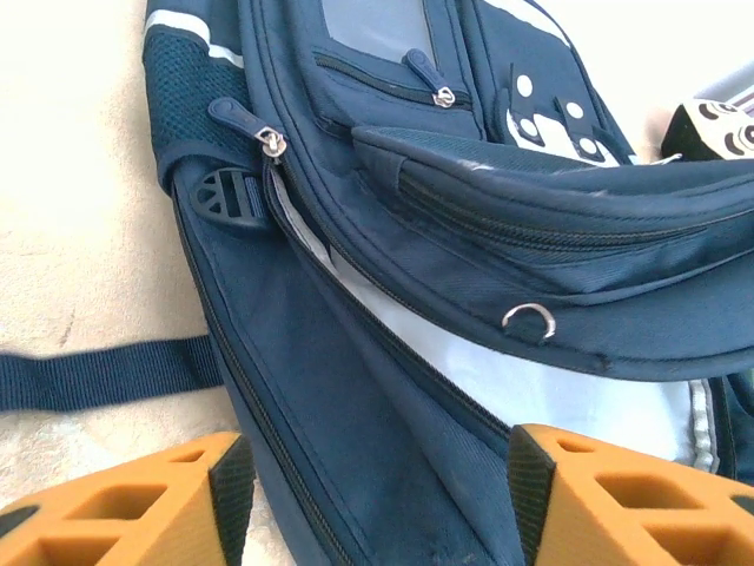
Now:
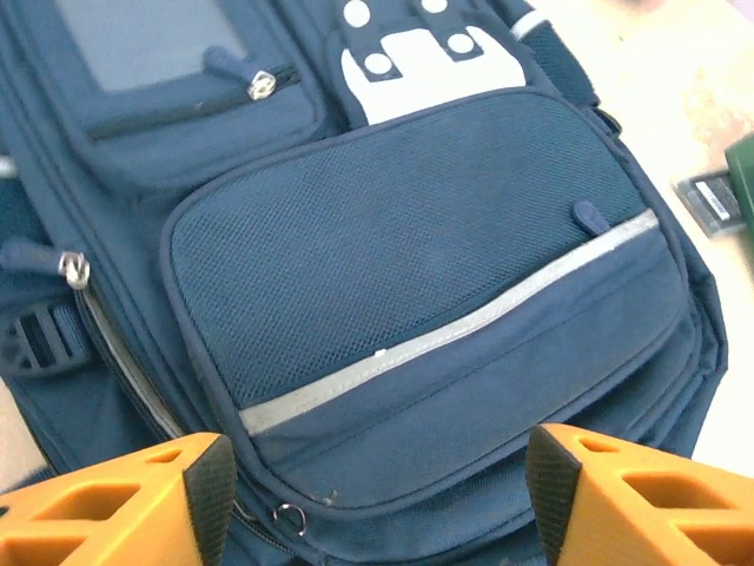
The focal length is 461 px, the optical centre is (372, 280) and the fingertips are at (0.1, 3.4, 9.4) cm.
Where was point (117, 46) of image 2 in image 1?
[348, 8]
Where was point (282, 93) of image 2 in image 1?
[455, 112]
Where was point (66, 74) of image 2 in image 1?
[308, 7]
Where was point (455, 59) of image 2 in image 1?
[581, 155]
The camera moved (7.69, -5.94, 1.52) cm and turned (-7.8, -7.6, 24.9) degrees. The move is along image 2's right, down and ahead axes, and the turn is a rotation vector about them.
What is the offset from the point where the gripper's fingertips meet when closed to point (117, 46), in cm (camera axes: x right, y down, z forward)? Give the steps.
Same point in image 1: (348, 8)
Lens distortion: small
With the camera's turn undone = (348, 8) rotated by (7.8, 7.6, -24.9) degrees = (273, -51)
Disparity in x = 273 - 117 = 156 px
Pixels from centre = 273 - 372 = -99 px
Depth = (focal length × move right - pixels from centre × move ahead) / disparity = (461 × 7.69 - (-99) × 1.52) / 156 = (3545.09 - (-150.48)) / 156 = 3695.57 / 156 = 23.7 cm
Right of the camera ≈ -13.3 cm
Down from the camera ≈ -12.2 cm
Offset = (right, down, depth) - fingertips = (-13.3, -12.2, 23.7) - (0.1, 3.4, 9.4) = (-13.4, -15.6, 14.3) cm
Between the fingers? no
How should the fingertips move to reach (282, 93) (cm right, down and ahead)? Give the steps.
Same point in image 1: (455, 112)
Lens distortion: small
With the camera's turn undone = (455, 112) rotated by (7.8, 7.6, -24.9) degrees = (425, -2)
Disparity in x = 425 - 282 = 143 px
Pixels from centre = 425 - 372 = 53 px
Depth = (focal length × move right - pixels from centre × move ahead) / disparity = (461 × 7.69 - 53 × 1.52) / 143 = (3545.09 - 80.56) / 143 = 3464.53 / 143 = 24.2 cm
Right of the camera = (x - centre x) × depth / focal length = (282 - 372) × 24.2 / 461 = -4.7 cm
Down from the camera = (y - centre y) × depth / focal length = (93 - 280) × 24.2 / 461 = -9.8 cm
Offset = (right, down, depth) - fingertips = (-4.7, -9.8, 24.2) - (0.1, 3.4, 9.4) = (-4.8, -13.2, 14.8) cm
Between the fingers? no
